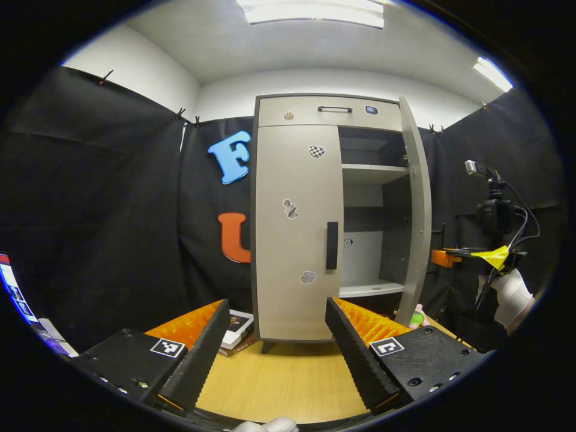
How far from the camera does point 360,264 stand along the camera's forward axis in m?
0.788

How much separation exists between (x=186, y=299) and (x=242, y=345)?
56.5 cm

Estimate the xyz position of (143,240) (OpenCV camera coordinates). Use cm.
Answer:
(-69.9, 13.2, 73.5)

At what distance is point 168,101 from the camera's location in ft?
3.593

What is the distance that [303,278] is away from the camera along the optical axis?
0.514 metres

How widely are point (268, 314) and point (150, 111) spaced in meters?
1.232

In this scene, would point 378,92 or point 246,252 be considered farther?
point 378,92

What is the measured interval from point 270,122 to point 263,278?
53.8 cm

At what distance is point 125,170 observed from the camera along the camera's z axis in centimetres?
63.2

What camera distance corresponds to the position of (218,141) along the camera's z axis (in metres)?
1.010

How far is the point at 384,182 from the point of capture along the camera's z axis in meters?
0.707

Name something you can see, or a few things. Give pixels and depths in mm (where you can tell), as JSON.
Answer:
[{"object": "black-and-white chequered sticker", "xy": [316, 151], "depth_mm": 522}, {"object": "black handle", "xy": [332, 245], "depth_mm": 490}, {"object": "pale beige-grey shoe cabinet", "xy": [296, 228], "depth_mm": 519}, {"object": "counter", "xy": [284, 384]}]

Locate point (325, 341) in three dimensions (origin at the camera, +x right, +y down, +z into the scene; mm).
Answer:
(130, 477, 507)

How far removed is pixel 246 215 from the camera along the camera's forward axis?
986 millimetres

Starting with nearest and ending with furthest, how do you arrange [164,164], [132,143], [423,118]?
1. [132,143]
2. [164,164]
3. [423,118]

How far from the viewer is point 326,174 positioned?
51.7 cm

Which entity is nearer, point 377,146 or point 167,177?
point 377,146

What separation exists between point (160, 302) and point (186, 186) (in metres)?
0.760
